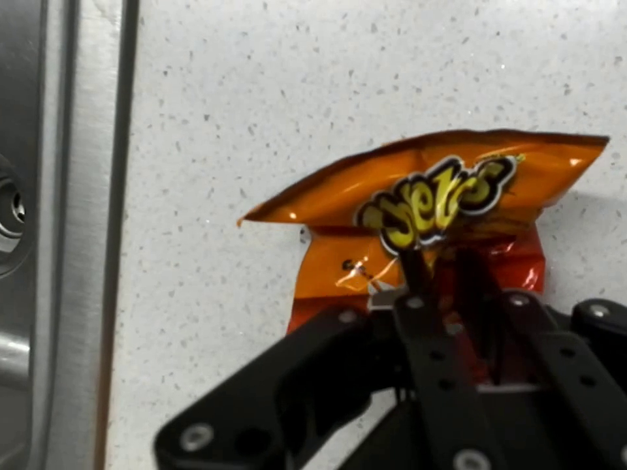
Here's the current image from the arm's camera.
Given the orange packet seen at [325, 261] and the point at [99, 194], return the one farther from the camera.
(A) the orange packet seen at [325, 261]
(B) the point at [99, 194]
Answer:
B
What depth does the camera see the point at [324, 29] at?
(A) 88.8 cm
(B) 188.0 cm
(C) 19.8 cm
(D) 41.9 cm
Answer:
C
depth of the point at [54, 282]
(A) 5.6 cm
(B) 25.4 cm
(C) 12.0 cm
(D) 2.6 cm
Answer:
B
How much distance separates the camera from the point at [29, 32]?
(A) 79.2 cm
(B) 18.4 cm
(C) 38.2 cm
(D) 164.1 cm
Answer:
C
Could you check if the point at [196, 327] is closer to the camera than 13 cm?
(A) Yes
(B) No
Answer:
B
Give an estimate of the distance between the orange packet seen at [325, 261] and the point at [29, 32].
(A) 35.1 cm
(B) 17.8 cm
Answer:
A
